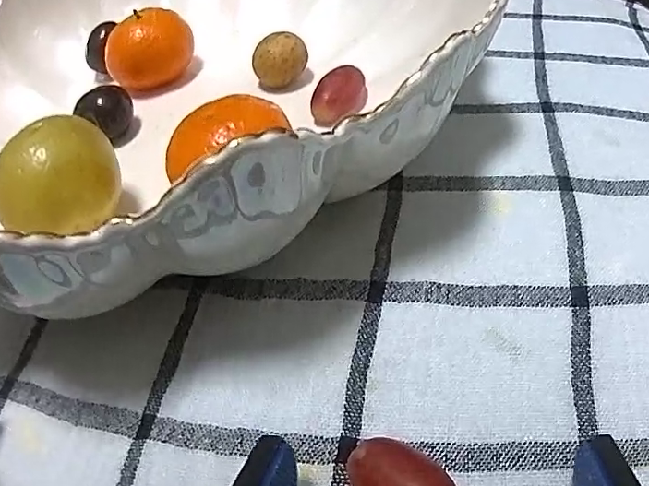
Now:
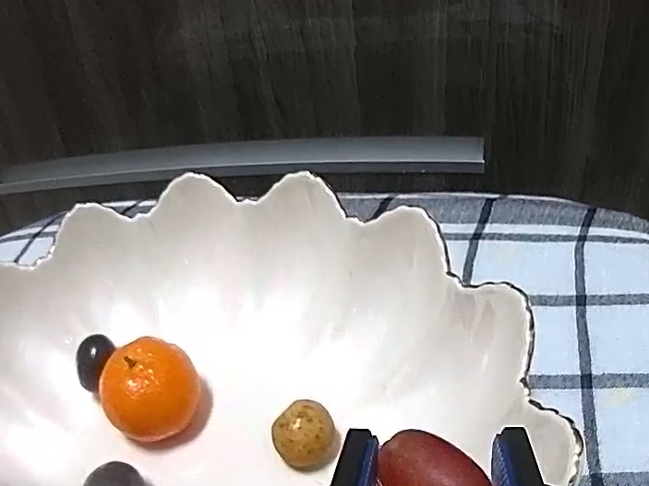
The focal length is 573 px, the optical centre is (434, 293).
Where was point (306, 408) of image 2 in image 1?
[285, 34]
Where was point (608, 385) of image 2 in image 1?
[561, 59]
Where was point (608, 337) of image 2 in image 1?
[563, 36]
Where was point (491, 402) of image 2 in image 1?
[445, 5]
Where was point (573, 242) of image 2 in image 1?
out of view
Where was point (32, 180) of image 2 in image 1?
hidden
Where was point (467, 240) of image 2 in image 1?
out of view
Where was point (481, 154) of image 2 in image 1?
out of view
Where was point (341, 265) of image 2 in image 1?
out of view
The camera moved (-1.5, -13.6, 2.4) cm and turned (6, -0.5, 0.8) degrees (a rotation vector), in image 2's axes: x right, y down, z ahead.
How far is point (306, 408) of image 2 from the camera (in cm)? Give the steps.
In image 1: (285, 34)
Lens distortion: too large to triangulate
Depth ~ 21.8 cm
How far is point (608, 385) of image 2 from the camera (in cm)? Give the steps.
In image 1: (561, 59)
Lens distortion: too large to triangulate
Depth ~ 25.8 cm
